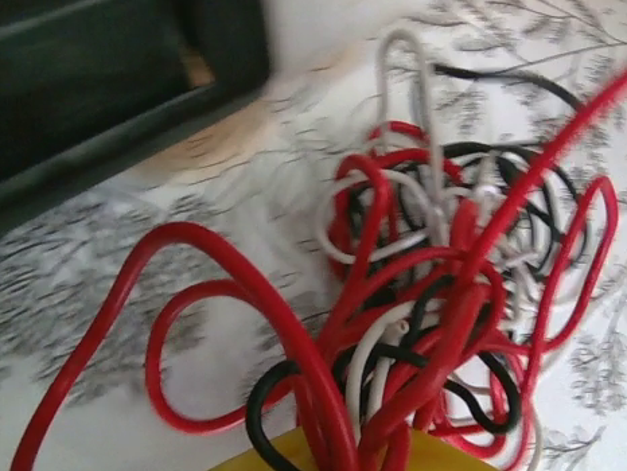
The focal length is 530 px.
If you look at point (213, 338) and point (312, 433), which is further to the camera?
point (213, 338)

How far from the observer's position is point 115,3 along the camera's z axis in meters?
0.07

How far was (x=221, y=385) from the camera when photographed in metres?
0.11

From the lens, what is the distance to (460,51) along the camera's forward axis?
6.37 inches

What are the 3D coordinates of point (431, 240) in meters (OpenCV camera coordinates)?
(0.026, 0.001, 0.113)

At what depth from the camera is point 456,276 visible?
9.8cm

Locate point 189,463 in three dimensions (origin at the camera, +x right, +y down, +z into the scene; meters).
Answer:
(-0.025, 0.046, 0.103)

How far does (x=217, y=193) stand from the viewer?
121mm

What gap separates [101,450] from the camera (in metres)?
0.10

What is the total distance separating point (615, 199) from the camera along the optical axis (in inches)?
6.58

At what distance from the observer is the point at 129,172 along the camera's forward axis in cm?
11.5

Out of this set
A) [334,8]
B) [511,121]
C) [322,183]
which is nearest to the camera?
[334,8]

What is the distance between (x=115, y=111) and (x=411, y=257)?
5.8cm

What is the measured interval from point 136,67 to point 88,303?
0.05m

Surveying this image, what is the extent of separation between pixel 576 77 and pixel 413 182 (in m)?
0.10

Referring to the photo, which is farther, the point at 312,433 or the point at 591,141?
the point at 591,141

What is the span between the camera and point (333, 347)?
92 millimetres

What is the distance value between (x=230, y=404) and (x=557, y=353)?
0.09 metres

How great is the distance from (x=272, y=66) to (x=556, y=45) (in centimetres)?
13.0

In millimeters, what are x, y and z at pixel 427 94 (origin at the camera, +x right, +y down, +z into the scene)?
(32, -39, 148)

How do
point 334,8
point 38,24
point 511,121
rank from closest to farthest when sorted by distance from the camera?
point 38,24
point 334,8
point 511,121

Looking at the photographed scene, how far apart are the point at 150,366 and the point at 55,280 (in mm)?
25
